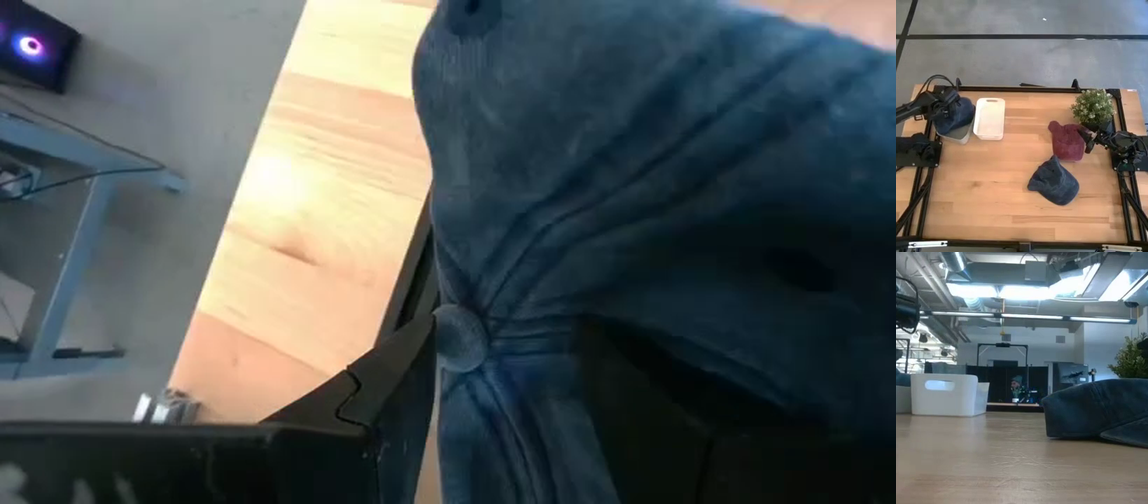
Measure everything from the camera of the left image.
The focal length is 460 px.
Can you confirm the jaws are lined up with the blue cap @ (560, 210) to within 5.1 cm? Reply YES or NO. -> YES.
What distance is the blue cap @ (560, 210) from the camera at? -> 10.4 cm.
